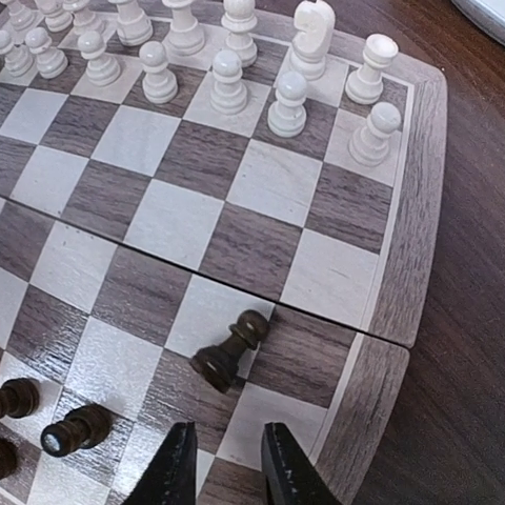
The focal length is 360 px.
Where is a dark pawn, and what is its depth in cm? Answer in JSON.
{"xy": [214, 362], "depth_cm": 10.6}
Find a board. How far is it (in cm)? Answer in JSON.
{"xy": [87, 230], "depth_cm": 13.3}
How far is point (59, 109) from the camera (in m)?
0.149
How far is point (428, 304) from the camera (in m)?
0.143
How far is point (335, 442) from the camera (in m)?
0.108
